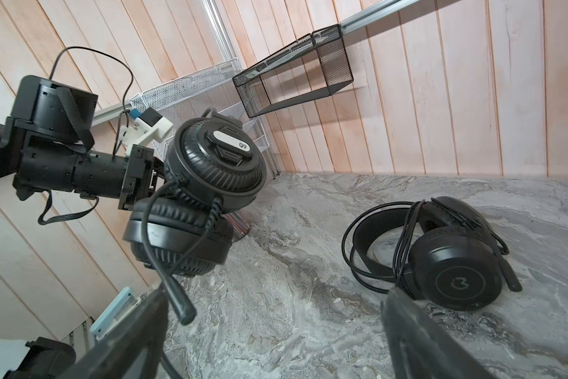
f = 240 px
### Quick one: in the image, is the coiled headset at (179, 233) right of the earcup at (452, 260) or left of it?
left

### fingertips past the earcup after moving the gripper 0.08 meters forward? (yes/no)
no

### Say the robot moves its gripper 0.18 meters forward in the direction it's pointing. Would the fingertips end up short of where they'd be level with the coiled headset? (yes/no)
no

